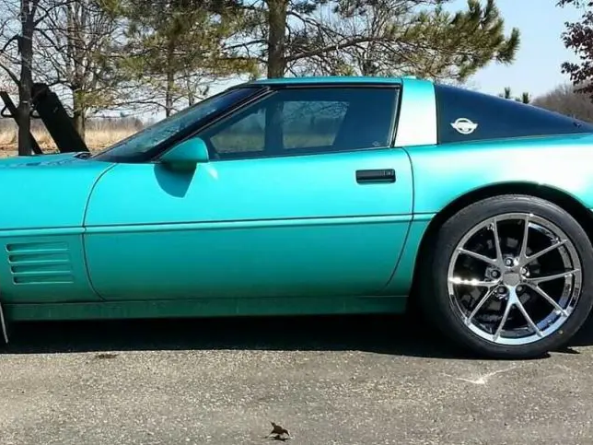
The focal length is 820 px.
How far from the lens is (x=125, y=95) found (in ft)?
48.6

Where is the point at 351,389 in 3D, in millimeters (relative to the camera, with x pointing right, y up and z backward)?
(202, -623, -3083)

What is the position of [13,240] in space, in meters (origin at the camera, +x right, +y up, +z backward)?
(-1.13, -0.07, -3.18)

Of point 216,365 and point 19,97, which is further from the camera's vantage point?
point 19,97

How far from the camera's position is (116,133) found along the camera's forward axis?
37.5m

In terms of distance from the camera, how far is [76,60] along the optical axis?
52.1 ft

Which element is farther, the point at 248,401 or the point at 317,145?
the point at 317,145

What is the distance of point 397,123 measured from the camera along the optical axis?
350 centimetres

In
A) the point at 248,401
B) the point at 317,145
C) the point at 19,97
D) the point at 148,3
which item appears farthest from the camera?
the point at 19,97

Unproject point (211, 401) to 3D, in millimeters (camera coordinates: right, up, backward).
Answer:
(-307, -642, -2916)

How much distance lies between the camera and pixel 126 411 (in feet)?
9.15

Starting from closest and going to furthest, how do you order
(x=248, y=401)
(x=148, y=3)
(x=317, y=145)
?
(x=248, y=401) → (x=317, y=145) → (x=148, y=3)

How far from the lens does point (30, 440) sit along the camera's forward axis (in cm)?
252

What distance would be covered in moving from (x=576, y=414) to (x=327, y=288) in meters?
1.04

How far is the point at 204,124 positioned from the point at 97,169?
19.4 inches

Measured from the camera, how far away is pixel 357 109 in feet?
11.7

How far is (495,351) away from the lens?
11.3 ft

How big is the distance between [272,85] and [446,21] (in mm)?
11319

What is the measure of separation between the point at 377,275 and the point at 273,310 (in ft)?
1.49

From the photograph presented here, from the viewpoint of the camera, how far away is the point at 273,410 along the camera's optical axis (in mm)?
2840

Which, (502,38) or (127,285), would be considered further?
(502,38)

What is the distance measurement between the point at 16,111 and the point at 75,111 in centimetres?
912

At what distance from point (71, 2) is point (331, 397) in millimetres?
13784
